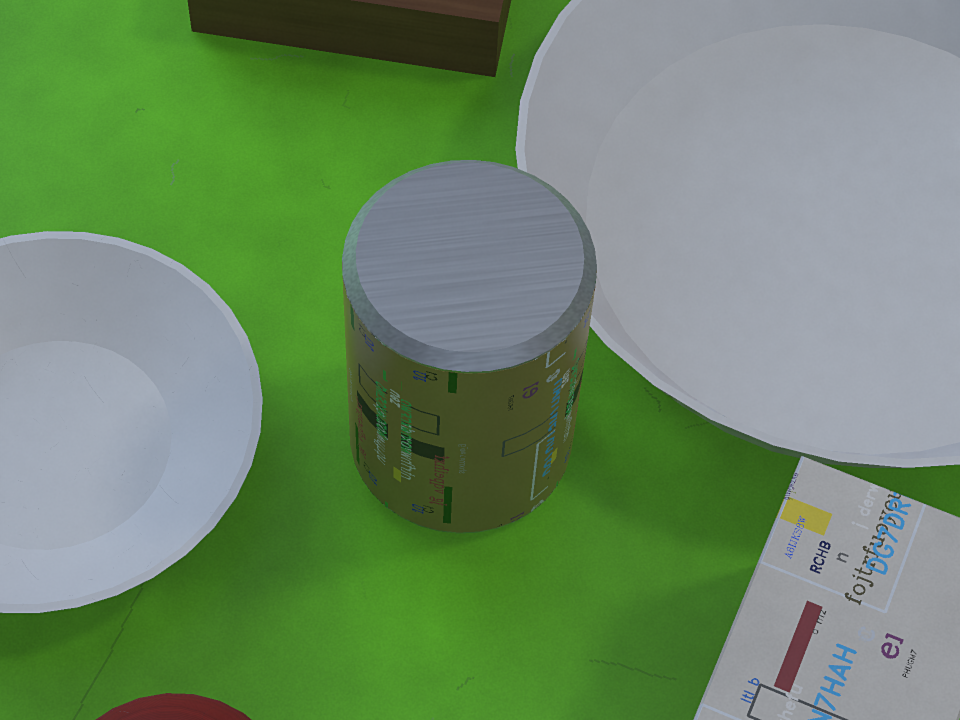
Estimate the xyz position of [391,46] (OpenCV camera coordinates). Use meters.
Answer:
(-0.033, -0.116, 0.759)

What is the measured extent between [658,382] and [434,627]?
10.5cm

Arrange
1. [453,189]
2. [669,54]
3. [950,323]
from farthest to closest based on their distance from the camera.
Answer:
[669,54] → [950,323] → [453,189]

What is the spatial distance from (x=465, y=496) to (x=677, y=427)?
0.292ft

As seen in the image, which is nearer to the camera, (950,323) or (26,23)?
(950,323)

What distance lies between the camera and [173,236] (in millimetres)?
722

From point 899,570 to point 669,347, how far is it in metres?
0.145

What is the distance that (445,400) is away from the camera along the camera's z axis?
1.930ft

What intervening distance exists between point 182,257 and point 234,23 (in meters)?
0.101

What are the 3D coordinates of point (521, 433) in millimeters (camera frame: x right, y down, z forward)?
(12, 22, 612)

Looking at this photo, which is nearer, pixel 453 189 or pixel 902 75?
pixel 453 189

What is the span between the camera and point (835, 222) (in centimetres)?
72.9

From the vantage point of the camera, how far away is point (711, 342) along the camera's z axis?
702mm

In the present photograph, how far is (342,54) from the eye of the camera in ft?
2.517

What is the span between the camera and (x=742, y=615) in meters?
0.573

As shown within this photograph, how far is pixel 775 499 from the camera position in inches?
26.59

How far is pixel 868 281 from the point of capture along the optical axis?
717mm

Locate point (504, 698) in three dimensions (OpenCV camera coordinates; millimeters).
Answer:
(8, 105, 636)

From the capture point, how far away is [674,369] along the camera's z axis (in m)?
0.696

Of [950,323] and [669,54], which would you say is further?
[669,54]

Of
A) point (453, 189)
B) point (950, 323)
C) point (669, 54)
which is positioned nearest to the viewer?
point (453, 189)

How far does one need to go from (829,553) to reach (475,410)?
10.9cm

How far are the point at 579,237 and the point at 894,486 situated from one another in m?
0.159
